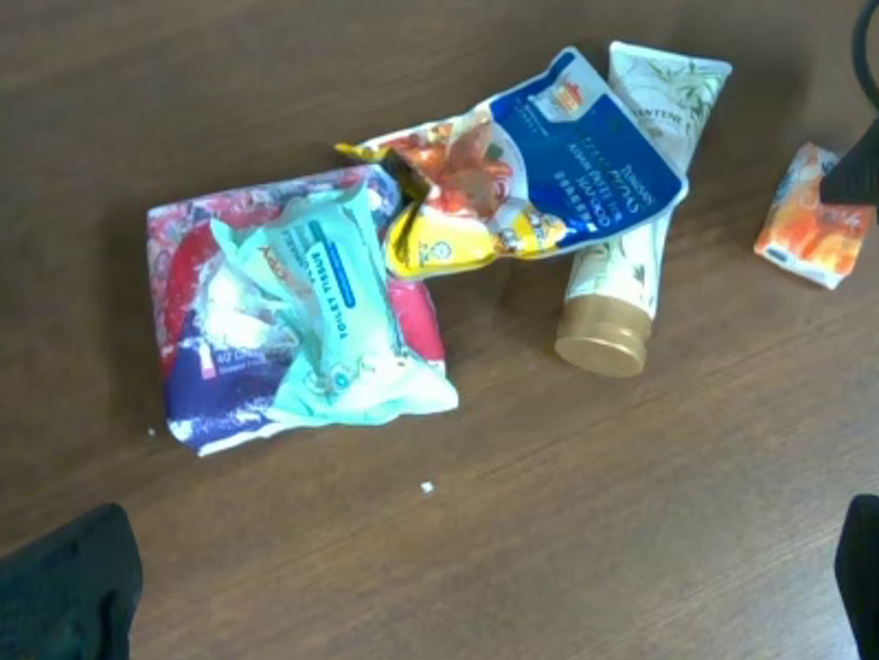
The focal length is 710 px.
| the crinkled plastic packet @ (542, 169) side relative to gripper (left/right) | Right |
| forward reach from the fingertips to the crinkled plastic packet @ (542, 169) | 12 in |
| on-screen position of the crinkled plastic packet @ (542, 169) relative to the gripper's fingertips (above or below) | Above |
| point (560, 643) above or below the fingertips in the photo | Below |
